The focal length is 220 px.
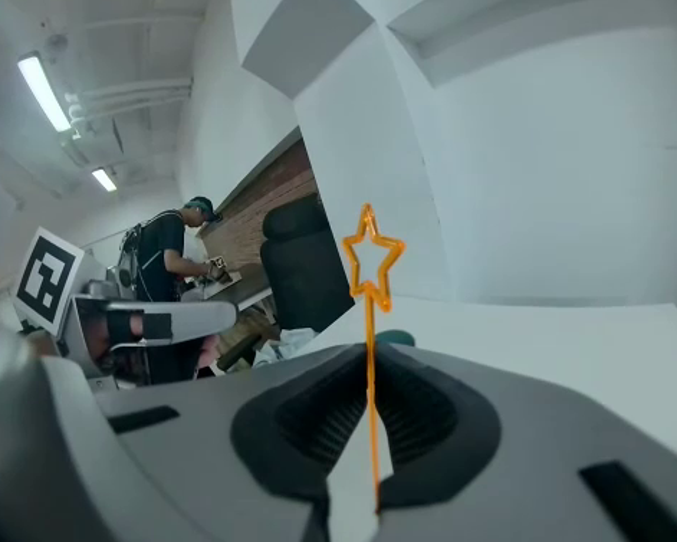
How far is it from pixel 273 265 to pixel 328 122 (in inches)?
28.46

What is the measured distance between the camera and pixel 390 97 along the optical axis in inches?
15.10

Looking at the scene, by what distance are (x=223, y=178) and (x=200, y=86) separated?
955 millimetres

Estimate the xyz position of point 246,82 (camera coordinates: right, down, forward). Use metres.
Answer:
(-0.533, -0.969, 0.870)

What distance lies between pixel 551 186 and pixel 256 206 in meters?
1.777

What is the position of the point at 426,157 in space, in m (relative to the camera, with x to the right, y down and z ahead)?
(0.189, -0.248, 0.406)

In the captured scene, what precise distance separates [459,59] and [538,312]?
0.657 m

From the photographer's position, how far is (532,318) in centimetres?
33.2

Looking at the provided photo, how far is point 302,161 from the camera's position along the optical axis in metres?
1.011

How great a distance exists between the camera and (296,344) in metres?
0.947

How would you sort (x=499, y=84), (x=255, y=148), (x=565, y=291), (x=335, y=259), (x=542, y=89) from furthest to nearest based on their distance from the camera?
(x=255, y=148), (x=335, y=259), (x=565, y=291), (x=499, y=84), (x=542, y=89)

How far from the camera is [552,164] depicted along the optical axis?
12.75 inches

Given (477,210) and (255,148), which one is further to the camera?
(255,148)

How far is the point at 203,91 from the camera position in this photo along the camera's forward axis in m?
1.368

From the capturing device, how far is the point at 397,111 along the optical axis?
390 mm

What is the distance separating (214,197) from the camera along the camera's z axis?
1995mm

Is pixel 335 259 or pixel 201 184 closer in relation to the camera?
pixel 335 259

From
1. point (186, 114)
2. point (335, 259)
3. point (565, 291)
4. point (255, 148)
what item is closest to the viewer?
point (565, 291)

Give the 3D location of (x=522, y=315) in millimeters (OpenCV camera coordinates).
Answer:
(371, 106, 353)

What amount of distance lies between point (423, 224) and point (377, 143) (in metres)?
0.235

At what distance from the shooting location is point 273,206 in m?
1.425

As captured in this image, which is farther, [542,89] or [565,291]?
[565,291]

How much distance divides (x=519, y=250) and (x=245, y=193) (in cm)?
189.2
